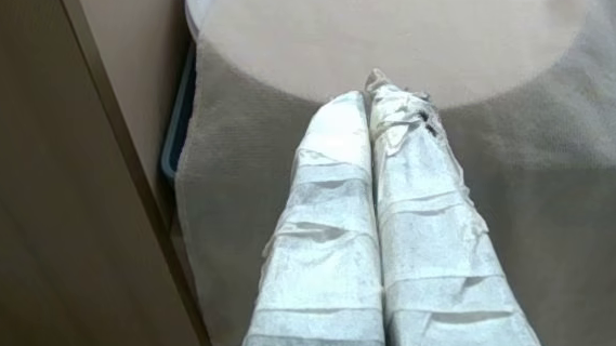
Would the spot at pixel (139, 156) be more than 200 millimetres from the camera in this shot?
Yes.
Which is farther away in this picture, the spot at pixel (218, 332) or the white cloth @ (590, 187)?
The spot at pixel (218, 332).
Give the depth of the spot at pixel (10, 4) relative to the camera. In mm, please.
270 millimetres.
For the log: distance between the spot at pixel (475, 150) and the white cloth @ (590, 187) (mm)?
65 millimetres.
What is the true 3D distance from the spot at pixel (218, 332) to the spot at pixel (10, 4) (mm)?
265 millimetres.
How far is the spot at pixel (313, 0) away from the spot at pixel (139, 156) (mm)?
144 millimetres.
